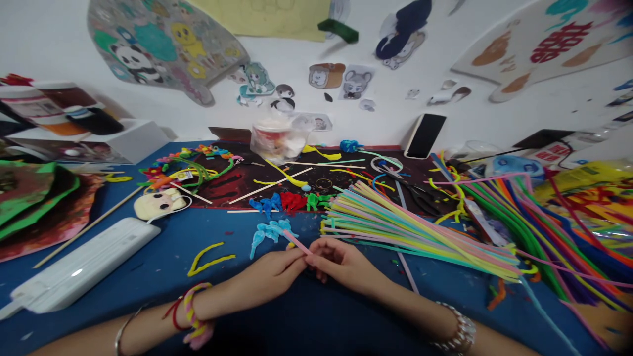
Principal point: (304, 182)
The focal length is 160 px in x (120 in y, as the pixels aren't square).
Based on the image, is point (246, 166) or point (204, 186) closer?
point (204, 186)

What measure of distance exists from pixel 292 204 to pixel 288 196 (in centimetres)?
2.5

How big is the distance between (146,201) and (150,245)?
10.6 centimetres

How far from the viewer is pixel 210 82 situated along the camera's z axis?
1.261 feet

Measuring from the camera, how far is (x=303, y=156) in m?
0.467

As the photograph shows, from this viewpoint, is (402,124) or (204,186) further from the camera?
(402,124)

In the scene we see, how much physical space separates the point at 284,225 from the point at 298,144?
25.8 cm

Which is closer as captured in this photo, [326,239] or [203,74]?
[326,239]

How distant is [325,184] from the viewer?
15.34 inches

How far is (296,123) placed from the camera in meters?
0.392

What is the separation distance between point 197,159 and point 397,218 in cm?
51.3

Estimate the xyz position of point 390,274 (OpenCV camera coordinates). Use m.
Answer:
(0.149, 0.212, 0.271)

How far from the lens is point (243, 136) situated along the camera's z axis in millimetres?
494

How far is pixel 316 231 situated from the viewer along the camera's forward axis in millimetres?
303

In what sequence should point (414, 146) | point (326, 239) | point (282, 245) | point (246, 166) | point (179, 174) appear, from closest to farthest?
point (326, 239)
point (282, 245)
point (179, 174)
point (246, 166)
point (414, 146)

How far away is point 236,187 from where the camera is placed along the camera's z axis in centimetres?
36.3

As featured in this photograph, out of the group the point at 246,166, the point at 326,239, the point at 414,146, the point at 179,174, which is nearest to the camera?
the point at 326,239

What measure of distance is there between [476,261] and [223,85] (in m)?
1.150

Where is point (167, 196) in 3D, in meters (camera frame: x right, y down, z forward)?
(-0.277, 0.040, 0.316)

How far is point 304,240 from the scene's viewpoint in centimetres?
29.0

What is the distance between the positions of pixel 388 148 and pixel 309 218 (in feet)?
1.466

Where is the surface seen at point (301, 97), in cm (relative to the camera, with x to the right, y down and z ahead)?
(-0.9, -29.7, 41.7)

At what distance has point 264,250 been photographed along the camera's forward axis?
10.80 inches
